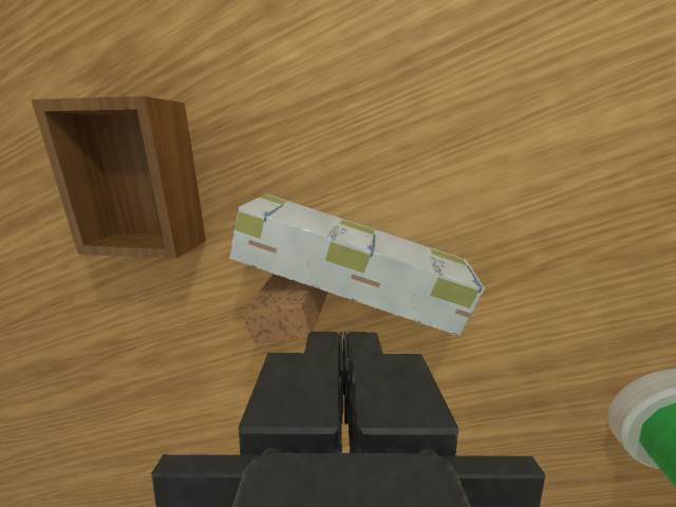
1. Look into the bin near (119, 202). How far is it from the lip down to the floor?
3.5 centimetres.
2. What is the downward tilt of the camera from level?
68 deg.
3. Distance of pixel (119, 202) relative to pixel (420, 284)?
24.9 centimetres.
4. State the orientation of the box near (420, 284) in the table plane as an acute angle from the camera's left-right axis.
17 deg.
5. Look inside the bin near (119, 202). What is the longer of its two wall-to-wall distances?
9.3 centimetres.
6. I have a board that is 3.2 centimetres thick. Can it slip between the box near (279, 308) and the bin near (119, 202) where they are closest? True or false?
True.
